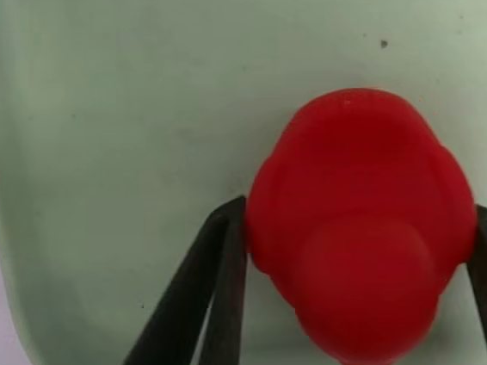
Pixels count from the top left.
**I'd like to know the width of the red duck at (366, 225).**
Maybe 4.6 centimetres.

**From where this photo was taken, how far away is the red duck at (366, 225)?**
Estimated at 11.0 centimetres.

